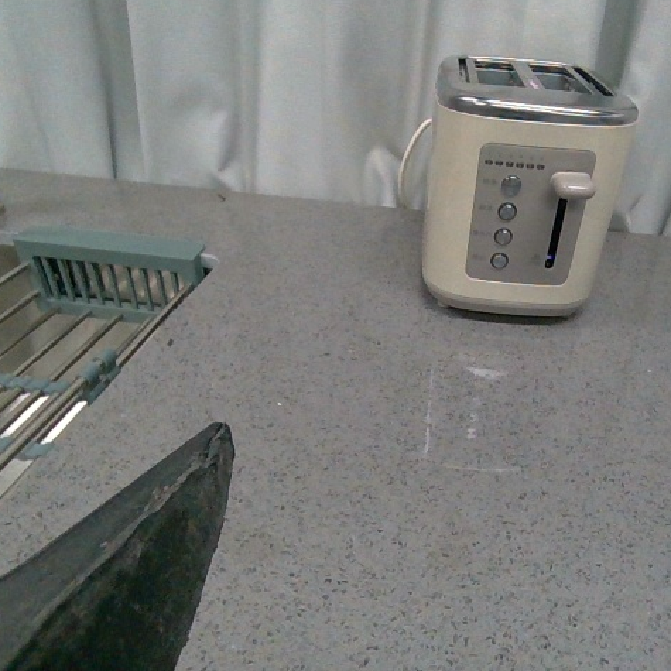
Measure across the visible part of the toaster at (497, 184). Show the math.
Real span ≈ 14.7 cm
Edges: (428, 178), (616, 195)
Span in pixels = √((616 - 428)² + (195 - 178)²) = 189 px
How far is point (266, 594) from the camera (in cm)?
27.4
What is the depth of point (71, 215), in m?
0.660
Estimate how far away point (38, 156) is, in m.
0.755
